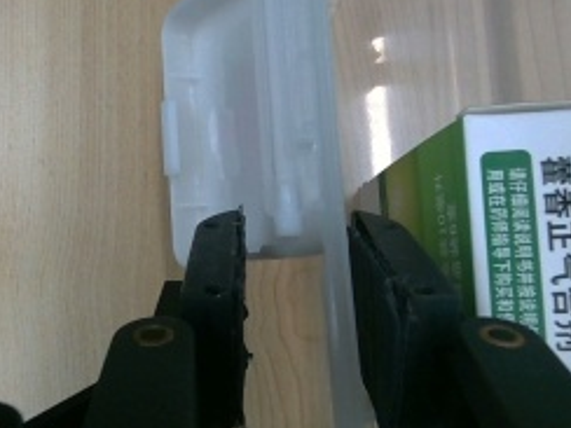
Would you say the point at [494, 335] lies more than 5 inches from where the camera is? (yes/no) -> no
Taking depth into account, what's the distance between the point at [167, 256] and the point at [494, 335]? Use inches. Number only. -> 5.2
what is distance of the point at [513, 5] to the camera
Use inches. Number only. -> 7.7
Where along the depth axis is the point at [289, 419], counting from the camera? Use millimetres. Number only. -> 178
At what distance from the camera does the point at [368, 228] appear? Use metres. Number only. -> 0.093
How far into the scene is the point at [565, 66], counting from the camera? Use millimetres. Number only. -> 194
